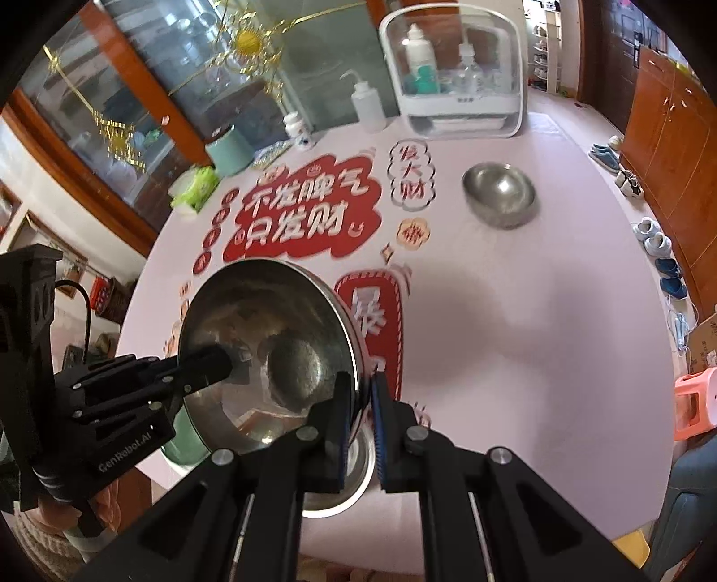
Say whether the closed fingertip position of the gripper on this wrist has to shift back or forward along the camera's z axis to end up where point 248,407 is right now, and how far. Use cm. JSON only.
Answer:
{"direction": "forward", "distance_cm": 2.2}

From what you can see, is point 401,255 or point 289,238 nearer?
point 401,255

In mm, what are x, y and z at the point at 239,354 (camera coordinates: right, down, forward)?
(-74, 29, 156)

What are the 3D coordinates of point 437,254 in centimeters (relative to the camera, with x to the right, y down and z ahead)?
(10.9, -7.6, 37.1)

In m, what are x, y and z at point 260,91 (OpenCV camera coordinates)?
(-0.267, -0.587, 0.530)

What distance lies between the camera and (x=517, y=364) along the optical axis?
0.28 meters

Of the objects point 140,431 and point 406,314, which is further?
point 406,314

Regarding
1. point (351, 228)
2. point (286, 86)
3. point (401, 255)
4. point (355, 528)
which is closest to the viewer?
point (355, 528)

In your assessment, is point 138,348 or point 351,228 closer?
point 351,228

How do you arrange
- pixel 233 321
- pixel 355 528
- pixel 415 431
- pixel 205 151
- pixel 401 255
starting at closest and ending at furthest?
pixel 415 431 → pixel 233 321 → pixel 355 528 → pixel 401 255 → pixel 205 151

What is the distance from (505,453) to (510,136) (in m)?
0.63

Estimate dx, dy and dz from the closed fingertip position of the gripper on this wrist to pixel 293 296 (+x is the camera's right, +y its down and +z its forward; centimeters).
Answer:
(-3.6, -4.3, 1.1)

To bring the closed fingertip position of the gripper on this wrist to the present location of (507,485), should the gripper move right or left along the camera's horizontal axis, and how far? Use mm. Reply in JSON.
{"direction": "right", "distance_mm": 36}

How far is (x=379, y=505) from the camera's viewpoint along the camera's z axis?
25.5cm

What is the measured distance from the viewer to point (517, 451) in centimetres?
23.9

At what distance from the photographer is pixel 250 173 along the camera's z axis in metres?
0.63

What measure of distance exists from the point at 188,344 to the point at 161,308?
505 mm

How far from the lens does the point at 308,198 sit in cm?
50.2

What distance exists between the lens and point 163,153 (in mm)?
1247

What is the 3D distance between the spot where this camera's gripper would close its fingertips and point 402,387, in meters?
0.20

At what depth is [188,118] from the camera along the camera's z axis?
570 millimetres

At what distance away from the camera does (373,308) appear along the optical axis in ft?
1.19

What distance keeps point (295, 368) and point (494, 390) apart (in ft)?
0.77

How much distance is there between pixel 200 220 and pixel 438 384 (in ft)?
2.20

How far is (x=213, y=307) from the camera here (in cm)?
14.4

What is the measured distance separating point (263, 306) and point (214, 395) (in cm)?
6.6

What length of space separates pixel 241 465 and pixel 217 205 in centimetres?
71.2
